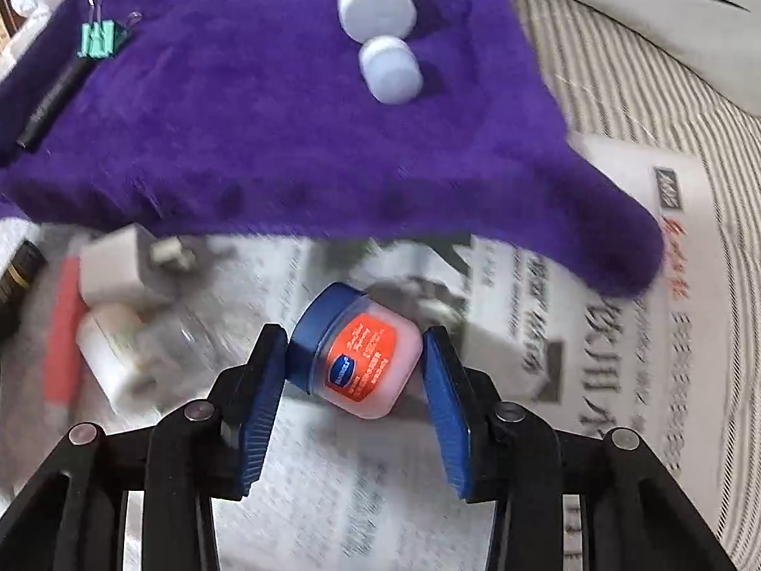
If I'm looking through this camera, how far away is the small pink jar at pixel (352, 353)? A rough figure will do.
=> Roughly 4 inches from the viewpoint.
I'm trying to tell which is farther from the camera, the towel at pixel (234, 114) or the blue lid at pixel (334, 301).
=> the towel
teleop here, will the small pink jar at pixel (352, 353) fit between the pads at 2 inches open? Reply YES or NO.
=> YES
